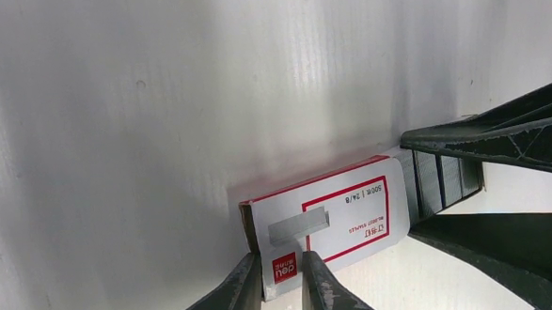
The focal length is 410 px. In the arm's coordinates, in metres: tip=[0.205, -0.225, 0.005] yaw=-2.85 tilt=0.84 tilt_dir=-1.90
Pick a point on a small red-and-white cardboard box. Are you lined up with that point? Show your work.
Small red-and-white cardboard box: pixel (338, 216)
Spot straight below the gripper: (279, 259)
Offset right in the image ~ 0.022 m
Offset up in the image ~ 0.015 m
Image right, in the arm's axes = (cos(yaw), sin(yaw)) = (cos(-2.85), sin(-2.85)) = (-0.958, -0.287)
Image up, in the arm's axes = (-sin(yaw), cos(yaw)) = (0.287, -0.958)
Move = offset right * image right + offset up * image up = 0.022 * (-0.958, -0.287) + 0.015 * (0.287, -0.958) = (-0.017, -0.021) m
New position = tip + move = (0.205, -0.225) + (-0.017, -0.021) = (0.188, -0.246) m
Distance to move = sqrt((-0.017)**2 + (-0.021)**2) = 0.027 m
Lined up (within 0.02 m)? 0.027 >= 0.02, so no
